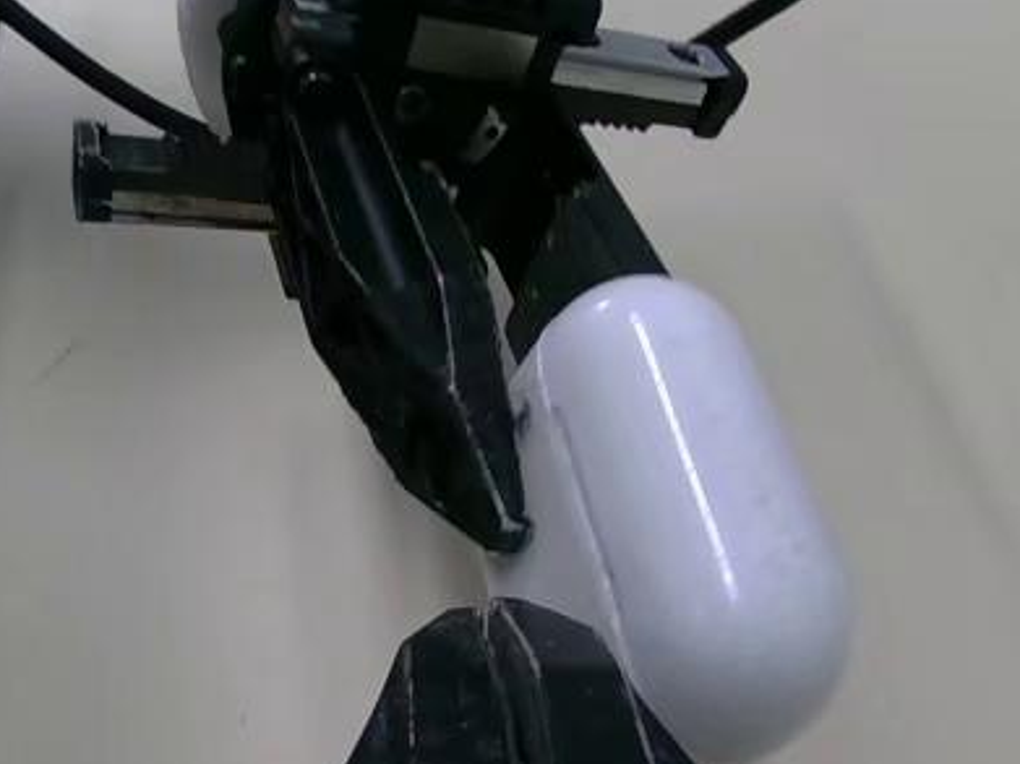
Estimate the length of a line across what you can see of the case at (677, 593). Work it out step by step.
Physical size ≈ 5.3 cm
Edge pixels: (552, 321), (753, 759)
Size in the image = √((753 − 552)² + (759 − 321)²) = 482 px
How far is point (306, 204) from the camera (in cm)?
14.1
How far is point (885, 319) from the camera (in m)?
0.264
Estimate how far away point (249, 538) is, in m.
0.242
